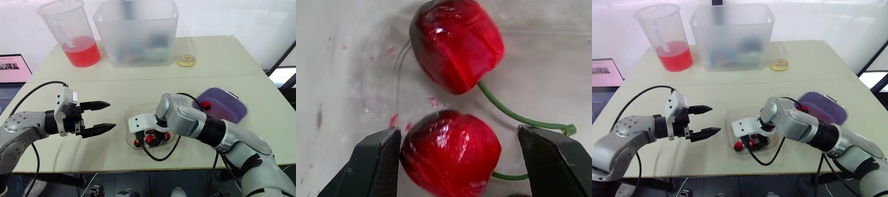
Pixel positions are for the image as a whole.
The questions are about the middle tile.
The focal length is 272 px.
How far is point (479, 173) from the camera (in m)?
0.08
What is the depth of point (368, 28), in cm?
10.8
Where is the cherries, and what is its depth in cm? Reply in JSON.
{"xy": [450, 154], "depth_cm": 8.1}
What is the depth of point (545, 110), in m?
0.10
